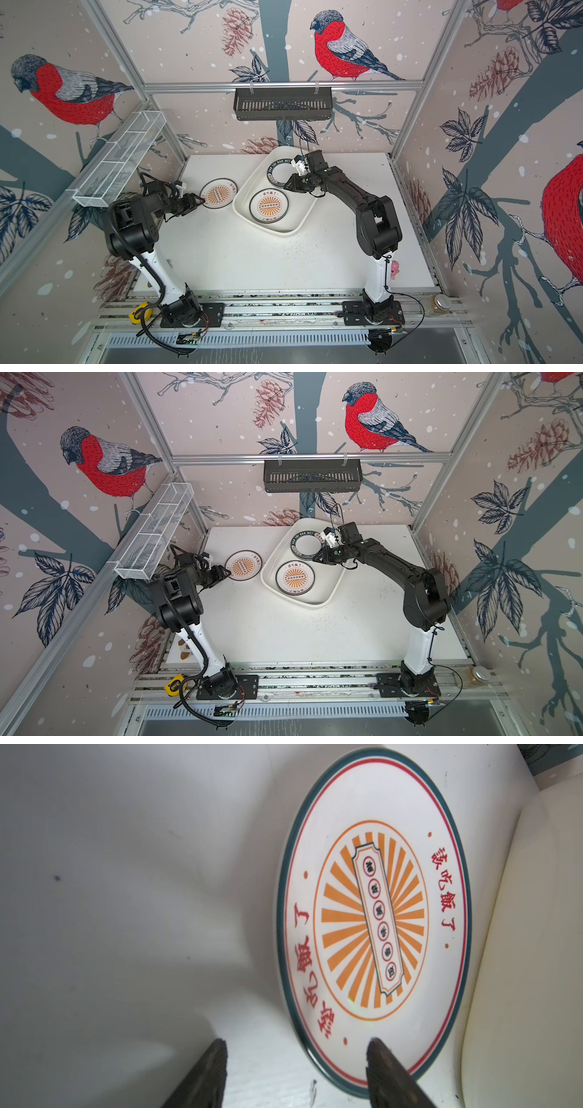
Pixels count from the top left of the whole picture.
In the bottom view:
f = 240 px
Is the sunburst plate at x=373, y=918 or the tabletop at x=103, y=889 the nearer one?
The tabletop
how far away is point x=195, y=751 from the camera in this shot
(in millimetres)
~90 mm
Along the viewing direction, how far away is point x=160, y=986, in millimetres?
~87 mm
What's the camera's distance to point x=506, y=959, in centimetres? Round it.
~22 cm
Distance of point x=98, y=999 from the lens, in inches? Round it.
~3 in
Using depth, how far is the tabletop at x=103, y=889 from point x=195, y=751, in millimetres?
~58 mm
